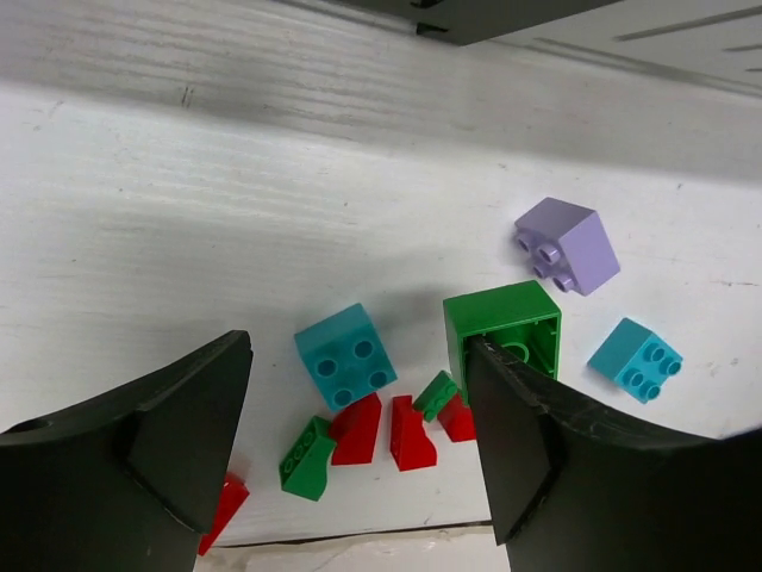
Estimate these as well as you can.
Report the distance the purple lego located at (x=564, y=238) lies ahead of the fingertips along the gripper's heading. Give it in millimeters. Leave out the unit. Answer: 49
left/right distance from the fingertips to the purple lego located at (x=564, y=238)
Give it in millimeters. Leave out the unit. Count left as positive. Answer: -80
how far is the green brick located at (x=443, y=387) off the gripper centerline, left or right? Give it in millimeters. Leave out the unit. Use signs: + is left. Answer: -39
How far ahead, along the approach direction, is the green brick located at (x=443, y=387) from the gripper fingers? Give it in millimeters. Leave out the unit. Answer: 22
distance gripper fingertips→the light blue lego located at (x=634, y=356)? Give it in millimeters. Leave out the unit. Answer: 159
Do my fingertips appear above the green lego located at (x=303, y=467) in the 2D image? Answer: Yep
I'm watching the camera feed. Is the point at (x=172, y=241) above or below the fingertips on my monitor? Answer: Above
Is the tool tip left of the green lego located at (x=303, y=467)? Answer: Nope
